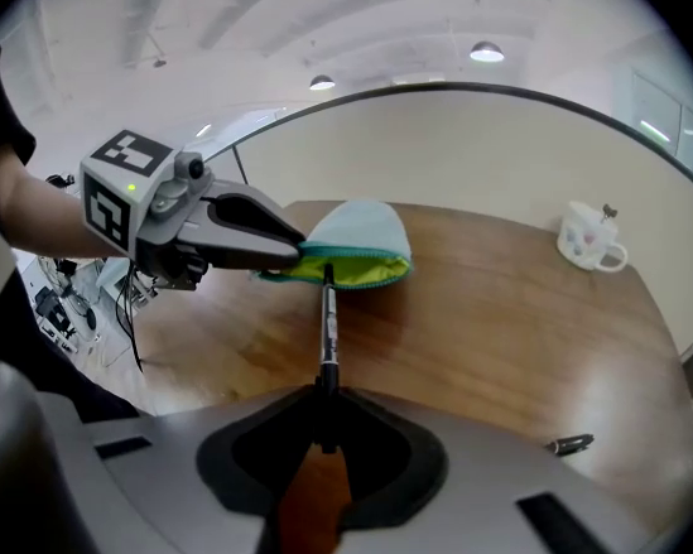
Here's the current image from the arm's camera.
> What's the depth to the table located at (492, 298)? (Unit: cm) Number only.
20.0
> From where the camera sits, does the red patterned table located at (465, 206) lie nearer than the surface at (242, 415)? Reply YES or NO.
can't see any red patterned table
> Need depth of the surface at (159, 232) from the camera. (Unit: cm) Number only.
10.2
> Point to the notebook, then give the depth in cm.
not in the image
